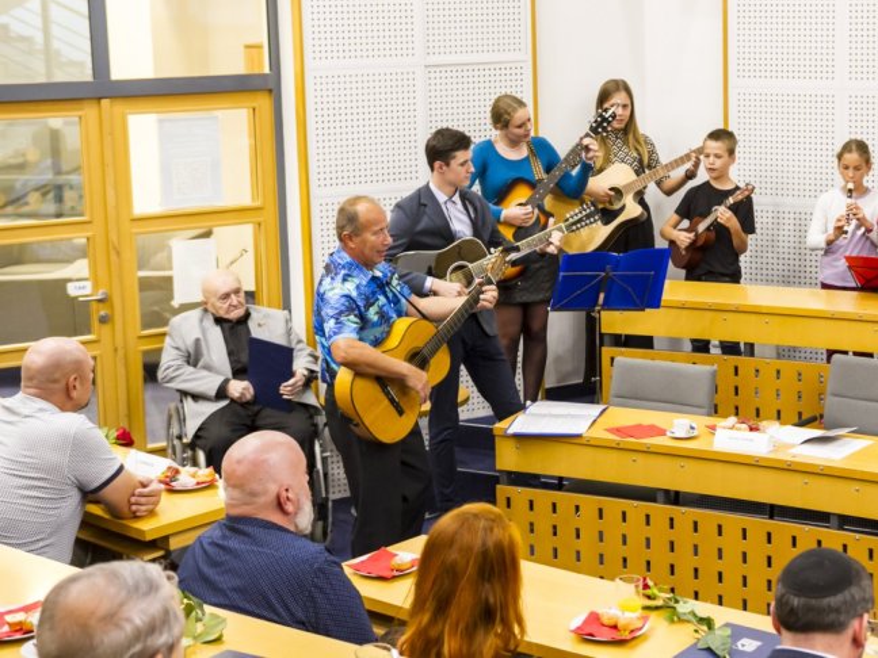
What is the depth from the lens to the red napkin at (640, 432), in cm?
657.4
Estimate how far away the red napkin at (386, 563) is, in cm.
508.2
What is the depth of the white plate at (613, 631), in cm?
455.1
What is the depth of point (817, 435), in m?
6.375
